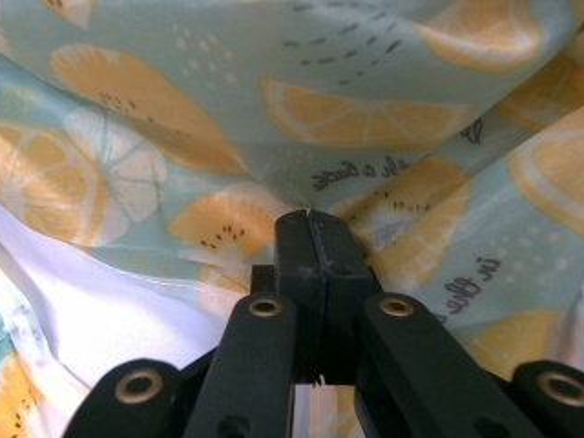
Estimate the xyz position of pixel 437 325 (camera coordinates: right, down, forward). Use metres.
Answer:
(0.024, 0.018, 0.067)

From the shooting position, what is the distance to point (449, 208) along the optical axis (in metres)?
0.093

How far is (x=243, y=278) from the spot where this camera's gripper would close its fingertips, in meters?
0.036

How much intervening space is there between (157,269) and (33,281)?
60mm

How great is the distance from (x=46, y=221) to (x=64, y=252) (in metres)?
0.039

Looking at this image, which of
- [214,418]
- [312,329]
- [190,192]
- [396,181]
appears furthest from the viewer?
[190,192]

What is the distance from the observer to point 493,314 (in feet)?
0.304

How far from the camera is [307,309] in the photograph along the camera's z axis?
0.079 m

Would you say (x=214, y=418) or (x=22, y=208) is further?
(x=22, y=208)

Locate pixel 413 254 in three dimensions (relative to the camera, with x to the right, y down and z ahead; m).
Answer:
(0.029, 0.008, 0.096)

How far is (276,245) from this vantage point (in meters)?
0.089

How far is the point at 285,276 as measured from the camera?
0.078 meters

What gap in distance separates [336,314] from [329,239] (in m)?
0.019

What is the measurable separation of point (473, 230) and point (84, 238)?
122 millimetres

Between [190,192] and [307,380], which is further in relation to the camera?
[190,192]

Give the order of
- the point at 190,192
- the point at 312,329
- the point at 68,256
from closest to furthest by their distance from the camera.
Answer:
the point at 312,329 → the point at 190,192 → the point at 68,256

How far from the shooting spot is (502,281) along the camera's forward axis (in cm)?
9.1

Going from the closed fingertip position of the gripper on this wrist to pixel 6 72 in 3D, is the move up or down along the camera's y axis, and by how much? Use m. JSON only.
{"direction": "up", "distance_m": 0.056}

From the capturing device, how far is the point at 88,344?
0.514 feet

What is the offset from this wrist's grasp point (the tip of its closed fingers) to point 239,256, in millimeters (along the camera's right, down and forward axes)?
(-21, 6, 18)

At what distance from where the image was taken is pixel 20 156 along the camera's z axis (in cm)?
12.9

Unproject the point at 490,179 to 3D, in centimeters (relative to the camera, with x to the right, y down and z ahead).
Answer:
(4.4, -0.9, 9.1)

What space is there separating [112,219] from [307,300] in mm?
89

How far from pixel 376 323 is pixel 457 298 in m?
0.035

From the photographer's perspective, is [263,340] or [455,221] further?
[455,221]

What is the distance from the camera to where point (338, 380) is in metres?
0.082

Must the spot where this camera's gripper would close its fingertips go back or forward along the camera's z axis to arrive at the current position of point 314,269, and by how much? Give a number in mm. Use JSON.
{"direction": "back", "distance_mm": 33}
